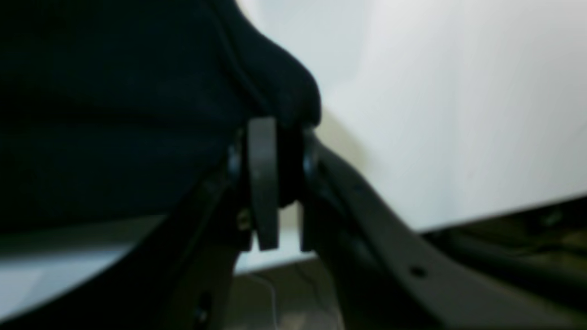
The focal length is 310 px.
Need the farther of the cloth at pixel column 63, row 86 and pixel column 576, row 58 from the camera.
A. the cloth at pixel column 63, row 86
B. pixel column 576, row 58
B
